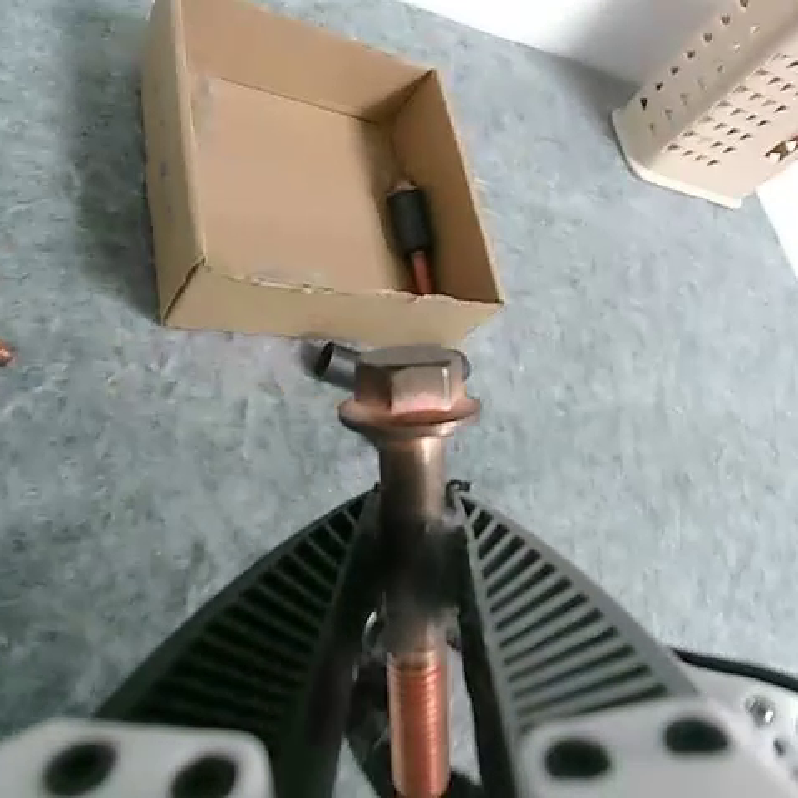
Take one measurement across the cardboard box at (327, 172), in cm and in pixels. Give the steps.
Actual span: about 16.0 cm
Opposite edges: (147, 172), (467, 172)
Span in the image = 467 - 147 = 320 px
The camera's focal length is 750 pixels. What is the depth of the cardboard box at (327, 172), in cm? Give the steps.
Depth = focal length * actual span / span in the image = 750 * 16.0 / 320 = 37.5 cm
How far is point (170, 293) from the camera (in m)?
0.31
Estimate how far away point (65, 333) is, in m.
0.30
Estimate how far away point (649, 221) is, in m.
0.58
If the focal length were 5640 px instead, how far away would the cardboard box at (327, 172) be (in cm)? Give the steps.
Depth = focal length * actual span / span in the image = 5640 * 16.0 / 320 = 282.0 cm
